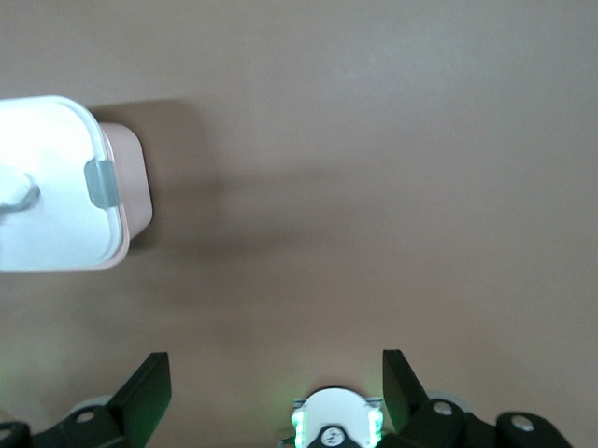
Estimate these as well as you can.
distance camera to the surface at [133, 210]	57.2cm
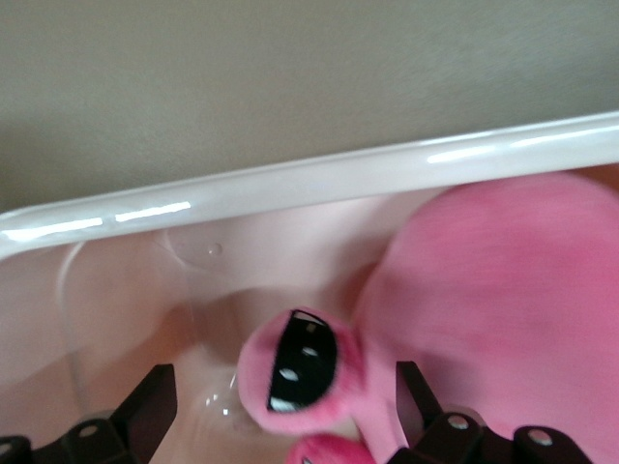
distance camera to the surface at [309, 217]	25.3cm
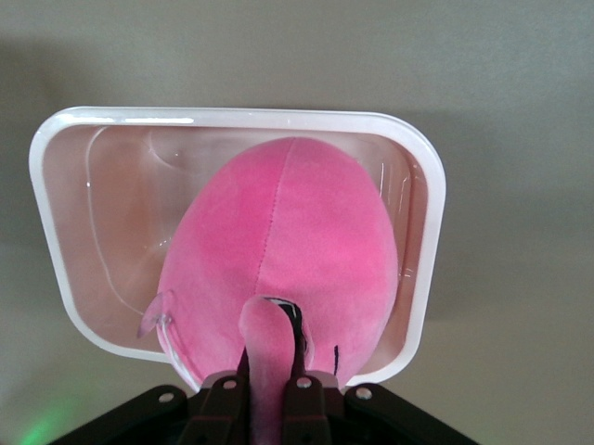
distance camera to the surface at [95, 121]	27.0cm
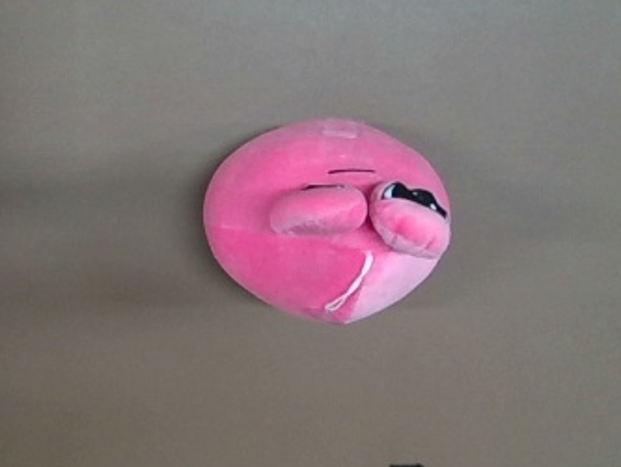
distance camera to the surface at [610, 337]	69.5cm
